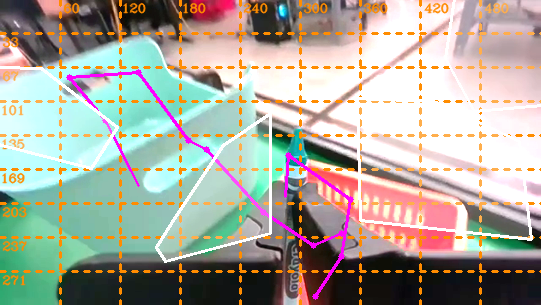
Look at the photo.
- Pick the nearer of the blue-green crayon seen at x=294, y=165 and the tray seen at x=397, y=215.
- the blue-green crayon
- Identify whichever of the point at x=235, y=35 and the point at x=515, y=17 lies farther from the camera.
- the point at x=235, y=35
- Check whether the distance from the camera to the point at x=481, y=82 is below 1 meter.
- no
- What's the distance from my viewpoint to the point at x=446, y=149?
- 1.49 meters
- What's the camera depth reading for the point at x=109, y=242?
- 0.19 meters
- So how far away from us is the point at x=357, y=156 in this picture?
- 0.27 meters
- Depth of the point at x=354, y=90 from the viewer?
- 2.18 meters
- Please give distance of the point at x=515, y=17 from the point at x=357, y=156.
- 2.97 meters
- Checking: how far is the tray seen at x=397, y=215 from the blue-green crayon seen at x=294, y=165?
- 0.12 meters
